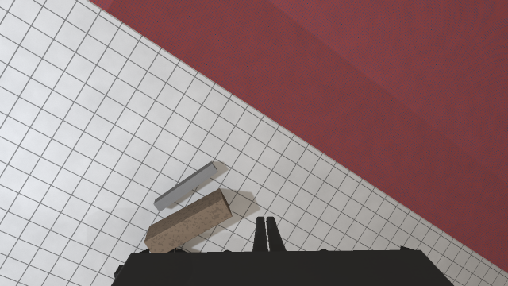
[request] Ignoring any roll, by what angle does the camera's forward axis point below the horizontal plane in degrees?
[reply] Around 76 degrees
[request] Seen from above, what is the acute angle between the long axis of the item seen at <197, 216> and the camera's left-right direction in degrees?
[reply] Around 26 degrees
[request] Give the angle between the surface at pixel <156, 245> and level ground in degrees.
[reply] Around 0 degrees
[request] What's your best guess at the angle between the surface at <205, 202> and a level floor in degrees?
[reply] Around 90 degrees
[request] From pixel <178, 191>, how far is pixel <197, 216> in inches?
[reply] Around 1.8 inches
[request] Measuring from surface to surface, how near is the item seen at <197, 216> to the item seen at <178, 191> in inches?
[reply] Around 0.7 inches
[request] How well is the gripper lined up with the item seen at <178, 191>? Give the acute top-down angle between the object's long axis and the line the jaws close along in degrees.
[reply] Around 33 degrees
